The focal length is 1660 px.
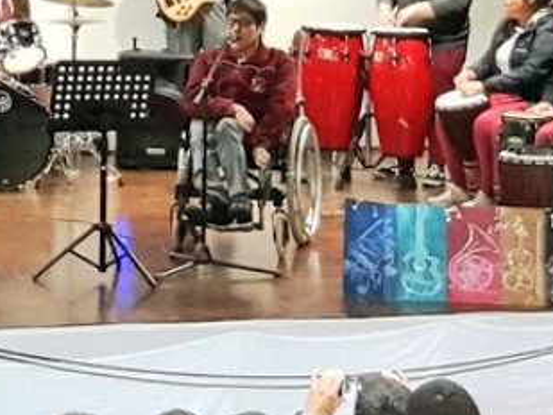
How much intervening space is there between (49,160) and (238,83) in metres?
1.80

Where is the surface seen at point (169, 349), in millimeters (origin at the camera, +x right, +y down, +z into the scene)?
(-383, 508, 5970)

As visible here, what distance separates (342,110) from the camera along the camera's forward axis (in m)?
9.14

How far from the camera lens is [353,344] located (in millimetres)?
6216

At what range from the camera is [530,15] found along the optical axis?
8568mm

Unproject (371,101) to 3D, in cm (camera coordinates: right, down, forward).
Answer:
(52, -59, 927)

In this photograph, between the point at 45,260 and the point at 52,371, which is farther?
the point at 45,260

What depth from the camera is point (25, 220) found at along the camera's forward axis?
7995mm

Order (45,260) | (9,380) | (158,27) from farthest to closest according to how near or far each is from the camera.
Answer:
(158,27), (45,260), (9,380)

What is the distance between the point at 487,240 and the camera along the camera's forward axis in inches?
257

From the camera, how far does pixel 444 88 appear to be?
9.34 metres

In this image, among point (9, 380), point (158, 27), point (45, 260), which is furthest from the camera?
point (158, 27)

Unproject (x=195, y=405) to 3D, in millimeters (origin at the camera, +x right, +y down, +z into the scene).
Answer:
(-291, 712, 6045)

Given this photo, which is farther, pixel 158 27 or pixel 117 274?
pixel 158 27

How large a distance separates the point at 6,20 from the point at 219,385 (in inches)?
164

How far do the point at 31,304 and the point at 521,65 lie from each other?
10.5 feet

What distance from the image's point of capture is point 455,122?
8564 mm

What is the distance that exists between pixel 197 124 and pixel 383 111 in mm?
2118

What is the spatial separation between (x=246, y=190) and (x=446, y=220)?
1.00 m

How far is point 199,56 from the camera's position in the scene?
292 inches

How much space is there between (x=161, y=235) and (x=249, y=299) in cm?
128

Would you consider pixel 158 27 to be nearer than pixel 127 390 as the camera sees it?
No

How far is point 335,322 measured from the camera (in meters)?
6.18
